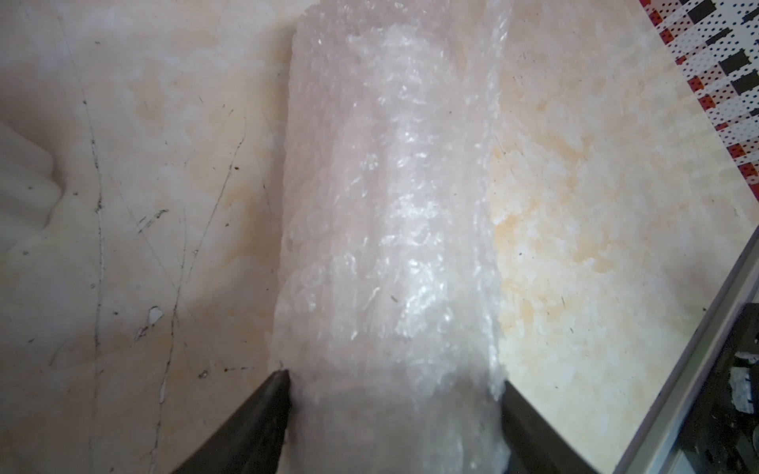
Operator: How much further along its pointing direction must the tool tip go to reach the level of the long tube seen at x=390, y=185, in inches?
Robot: 0.9 inches.
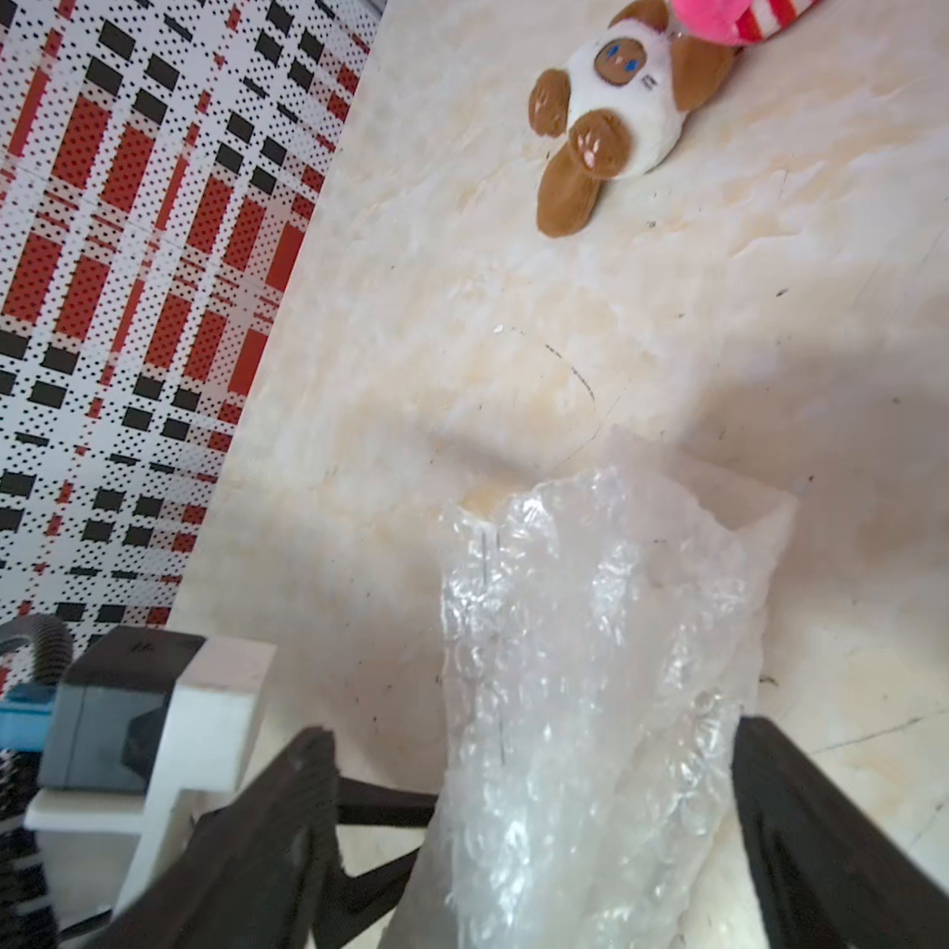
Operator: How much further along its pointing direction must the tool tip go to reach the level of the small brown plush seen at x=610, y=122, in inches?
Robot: 8.5 inches.
